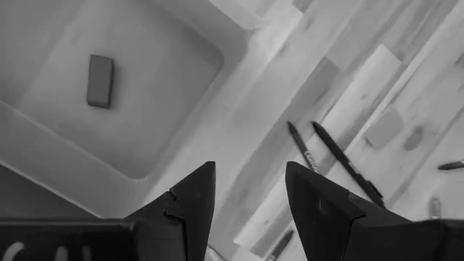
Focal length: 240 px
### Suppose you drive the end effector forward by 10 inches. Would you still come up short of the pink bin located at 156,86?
No.

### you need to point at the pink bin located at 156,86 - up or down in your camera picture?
up

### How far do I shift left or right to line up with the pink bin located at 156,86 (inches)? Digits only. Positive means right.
-3.5

